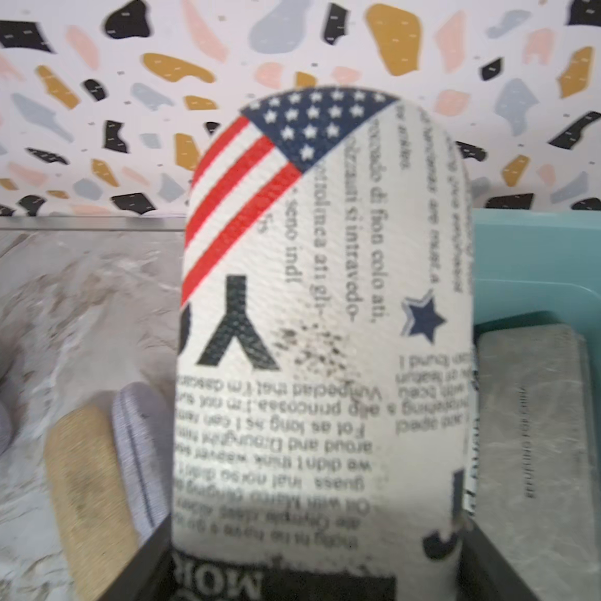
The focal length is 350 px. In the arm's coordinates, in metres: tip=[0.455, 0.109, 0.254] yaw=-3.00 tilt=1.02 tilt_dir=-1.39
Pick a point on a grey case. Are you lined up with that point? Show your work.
Grey case: at (531, 456)
Spot straight below the gripper: (318, 506)
Offset right in the picture ≈ 0.125 m
Offset up in the picture ≈ 0.036 m
Picture right, in the arm's axes = (cos(yaw), sin(yaw)) = (cos(-3.00), sin(-3.00)) = (-0.990, -0.141)
Picture up, in the arm's axes = (-sin(yaw), cos(yaw)) = (0.141, -0.990)
Move = offset right * picture right + offset up * picture up = 0.125 * (-0.990, -0.141) + 0.036 * (0.141, -0.990) = (-0.119, -0.053) m
New position = tip + move = (0.455, 0.109) + (-0.119, -0.053) = (0.336, 0.056) m
Distance to move = sqrt((-0.119)^2 + (-0.053)^2) = 0.130 m
Lined up (within 0.02 m)? 0.130 >= 0.02, so no
